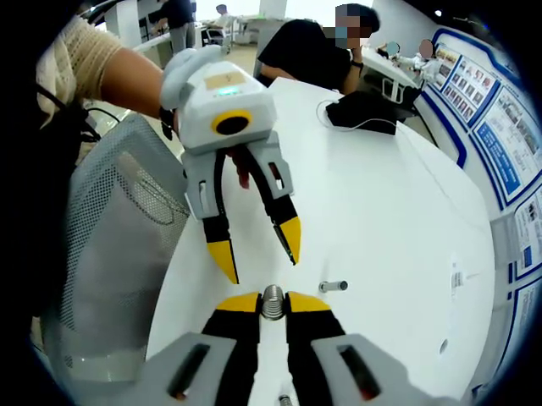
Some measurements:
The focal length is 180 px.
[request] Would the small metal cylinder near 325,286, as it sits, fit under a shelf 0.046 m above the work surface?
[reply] No
